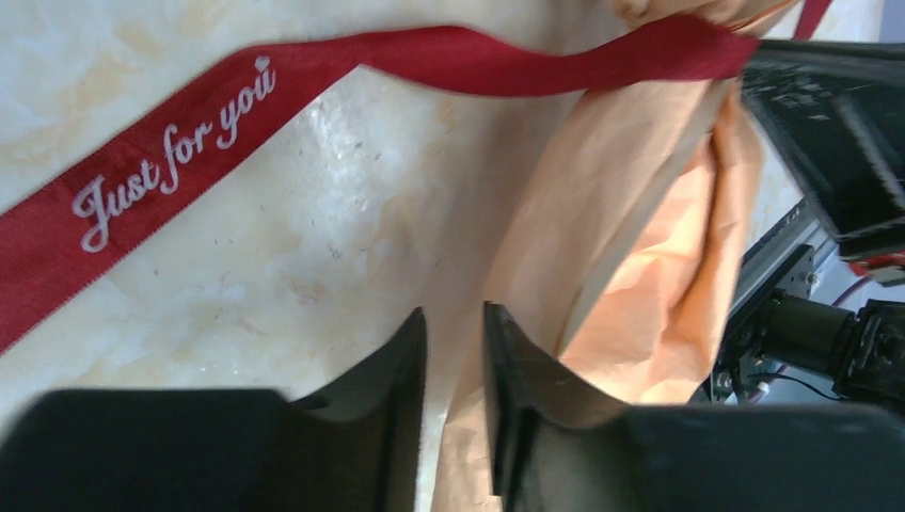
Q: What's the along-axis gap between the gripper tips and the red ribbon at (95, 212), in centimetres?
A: Something like 0.8 centimetres.
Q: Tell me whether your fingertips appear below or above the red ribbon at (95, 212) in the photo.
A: The fingertips appear below the red ribbon at (95, 212) in the photo.
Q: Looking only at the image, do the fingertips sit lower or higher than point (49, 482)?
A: The fingertips are higher in the image.
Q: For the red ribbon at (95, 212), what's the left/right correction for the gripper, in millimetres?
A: Roughly 101 millimetres left.
